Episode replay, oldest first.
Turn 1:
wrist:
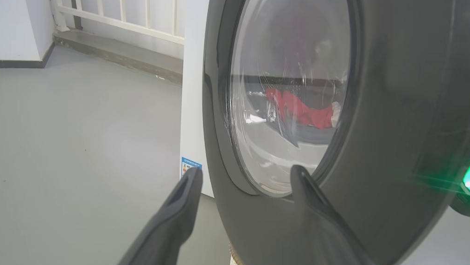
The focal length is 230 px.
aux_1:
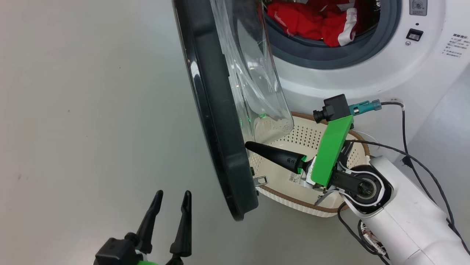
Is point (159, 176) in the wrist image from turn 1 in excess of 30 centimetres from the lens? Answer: yes
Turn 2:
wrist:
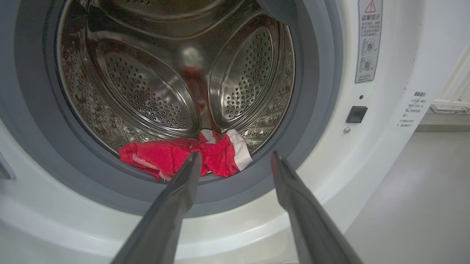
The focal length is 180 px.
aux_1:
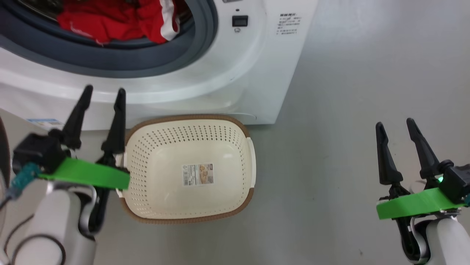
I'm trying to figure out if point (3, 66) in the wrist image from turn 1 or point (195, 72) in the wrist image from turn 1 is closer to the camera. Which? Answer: point (195, 72) in the wrist image from turn 1
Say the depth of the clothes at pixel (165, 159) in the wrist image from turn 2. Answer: 28 centimetres
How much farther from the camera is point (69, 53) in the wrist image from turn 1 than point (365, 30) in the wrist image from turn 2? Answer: 148 centimetres
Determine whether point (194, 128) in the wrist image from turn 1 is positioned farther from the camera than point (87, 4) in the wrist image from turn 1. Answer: no
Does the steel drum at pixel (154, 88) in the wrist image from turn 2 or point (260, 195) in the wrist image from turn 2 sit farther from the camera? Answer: the steel drum at pixel (154, 88) in the wrist image from turn 2
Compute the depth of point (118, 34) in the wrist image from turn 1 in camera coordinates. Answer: 162 centimetres
